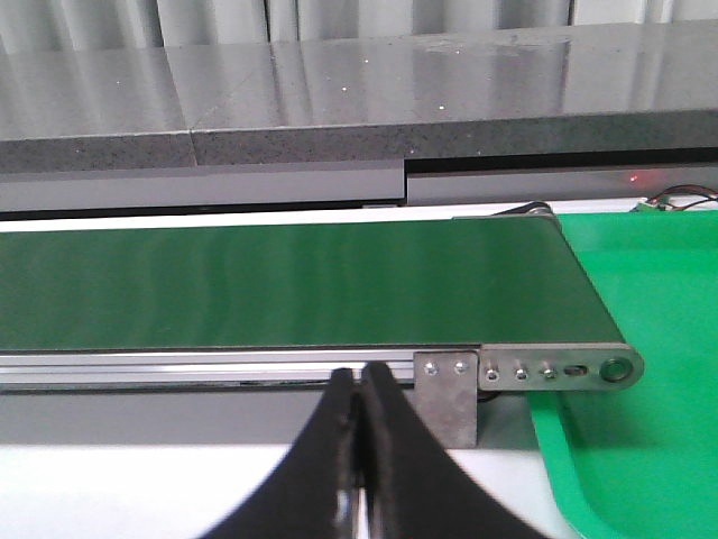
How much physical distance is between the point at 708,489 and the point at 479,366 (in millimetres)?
130

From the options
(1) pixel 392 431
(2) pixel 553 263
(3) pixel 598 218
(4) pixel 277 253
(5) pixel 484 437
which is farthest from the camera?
(3) pixel 598 218

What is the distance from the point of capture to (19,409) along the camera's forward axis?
1.204 ft

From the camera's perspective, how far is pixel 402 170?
593 mm

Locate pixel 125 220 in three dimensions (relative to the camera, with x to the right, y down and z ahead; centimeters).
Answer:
(-25.5, -4.0, 61.6)

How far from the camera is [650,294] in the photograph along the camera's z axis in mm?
433

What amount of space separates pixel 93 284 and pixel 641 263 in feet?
1.402

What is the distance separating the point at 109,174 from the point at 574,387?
519 millimetres

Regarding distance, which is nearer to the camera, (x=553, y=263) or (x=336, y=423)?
(x=336, y=423)

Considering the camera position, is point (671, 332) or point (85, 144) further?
point (85, 144)

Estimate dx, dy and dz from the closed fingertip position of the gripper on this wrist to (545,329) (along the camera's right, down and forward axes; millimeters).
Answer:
(98, 7, 178)

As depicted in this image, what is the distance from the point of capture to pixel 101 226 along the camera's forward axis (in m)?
0.606

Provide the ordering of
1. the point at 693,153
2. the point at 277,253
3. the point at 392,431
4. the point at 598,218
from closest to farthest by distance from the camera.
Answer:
the point at 392,431
the point at 277,253
the point at 598,218
the point at 693,153

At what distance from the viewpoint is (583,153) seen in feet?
1.917

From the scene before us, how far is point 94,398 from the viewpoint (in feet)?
1.225

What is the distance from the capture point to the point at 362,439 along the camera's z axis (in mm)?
90

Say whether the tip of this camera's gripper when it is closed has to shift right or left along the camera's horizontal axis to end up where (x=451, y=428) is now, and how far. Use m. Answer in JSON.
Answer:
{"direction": "right", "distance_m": 0.051}

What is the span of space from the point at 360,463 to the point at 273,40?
1.120 m

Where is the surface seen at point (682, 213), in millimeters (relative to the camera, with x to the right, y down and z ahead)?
(283, -37, 482)

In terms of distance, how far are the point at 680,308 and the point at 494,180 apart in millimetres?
237

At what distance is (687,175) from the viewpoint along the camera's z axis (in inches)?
22.87

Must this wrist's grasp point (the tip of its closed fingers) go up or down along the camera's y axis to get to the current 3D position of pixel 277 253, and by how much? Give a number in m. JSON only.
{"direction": "up", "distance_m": 0.034}

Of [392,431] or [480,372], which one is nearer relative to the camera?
[392,431]

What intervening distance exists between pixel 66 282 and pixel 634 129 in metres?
0.517

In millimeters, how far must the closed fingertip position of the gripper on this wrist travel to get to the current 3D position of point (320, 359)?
181

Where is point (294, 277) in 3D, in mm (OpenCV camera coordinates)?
(-40, 14, 358)

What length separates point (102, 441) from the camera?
0.339 m
